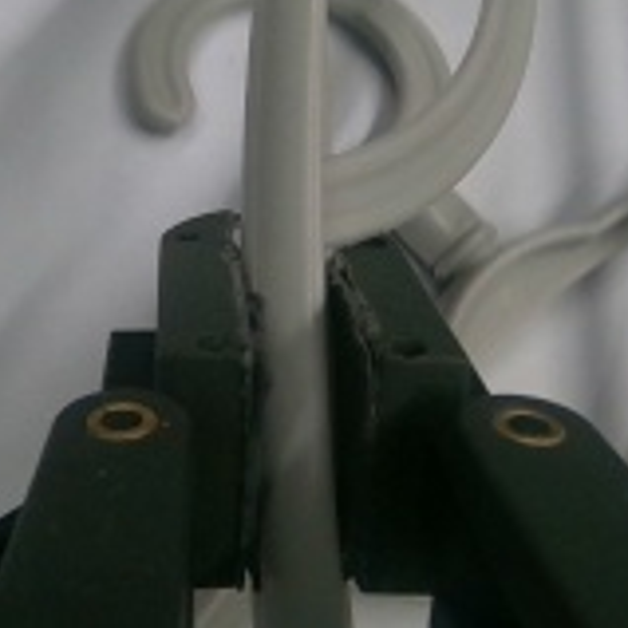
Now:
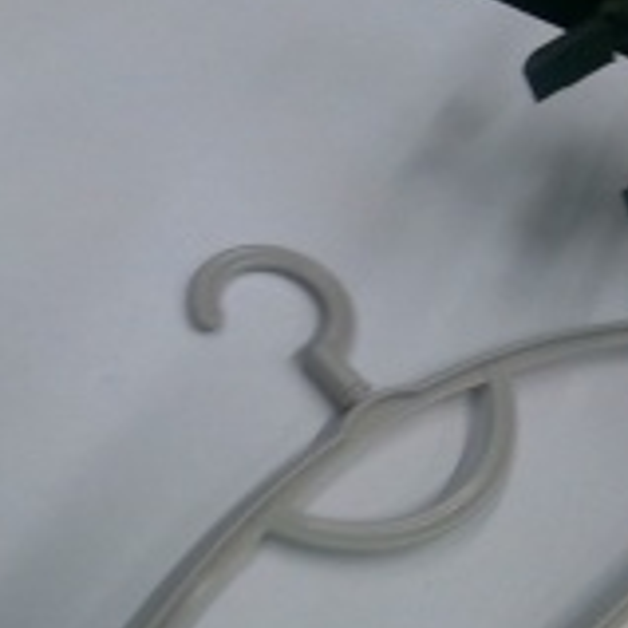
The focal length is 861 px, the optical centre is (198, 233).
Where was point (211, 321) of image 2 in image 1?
[178, 114]
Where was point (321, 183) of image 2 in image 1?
out of view
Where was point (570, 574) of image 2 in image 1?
out of view
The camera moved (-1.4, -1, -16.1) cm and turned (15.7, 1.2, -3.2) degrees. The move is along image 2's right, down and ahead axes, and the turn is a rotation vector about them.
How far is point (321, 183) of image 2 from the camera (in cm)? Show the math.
Match in image 1: out of view, so can't triangulate
Depth by eye ≈ 40.0 cm
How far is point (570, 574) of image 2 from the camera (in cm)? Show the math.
Match in image 1: out of view, so can't triangulate
Depth by eye ≈ 28.6 cm
